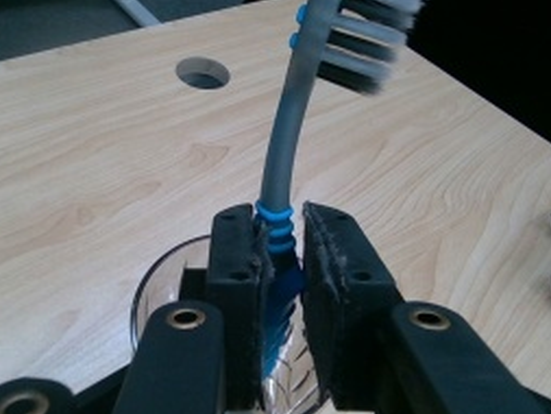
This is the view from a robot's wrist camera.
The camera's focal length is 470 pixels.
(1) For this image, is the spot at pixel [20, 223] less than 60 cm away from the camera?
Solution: Yes.
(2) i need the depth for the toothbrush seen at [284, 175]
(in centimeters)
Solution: Around 10.8 cm.
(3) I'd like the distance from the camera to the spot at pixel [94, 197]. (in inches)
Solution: Around 12.0 in.
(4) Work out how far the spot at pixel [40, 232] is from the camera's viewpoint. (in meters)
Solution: Around 0.278 m.
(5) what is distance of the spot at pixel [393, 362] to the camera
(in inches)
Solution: Around 2.8 in.
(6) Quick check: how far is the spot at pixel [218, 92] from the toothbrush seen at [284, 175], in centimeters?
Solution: Around 32.3 cm.
